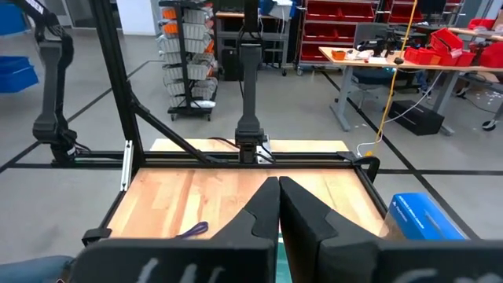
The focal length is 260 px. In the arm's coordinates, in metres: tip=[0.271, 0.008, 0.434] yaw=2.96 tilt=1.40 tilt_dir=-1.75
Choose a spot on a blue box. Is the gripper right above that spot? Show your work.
Blue box: at (416, 219)
Going straight down, the gripper lands: below the image
Error right in the image ~ 0.276 m
Error up in the image ~ 0.228 m
Image right, in the arm's axes = (cos(yaw), sin(yaw)) = (cos(2.96), sin(2.96)) = (-0.984, 0.181)
Image up, in the arm's axes = (-sin(yaw), cos(yaw)) = (-0.181, -0.984)
Move = error right * image right + error up * image up = 0.276 * (-0.984, 0.181) + 0.228 * (-0.181, -0.984) = (-0.313, -0.174) m
New position = tip + move = (0.271, 0.008) + (-0.313, -0.174) = (-0.042, -0.166) m
Distance to move = sqrt((-0.313)**2 + (-0.174)**2) = 0.358 m
Lined up (within 0.02 m)? 0.358 >= 0.02, so no
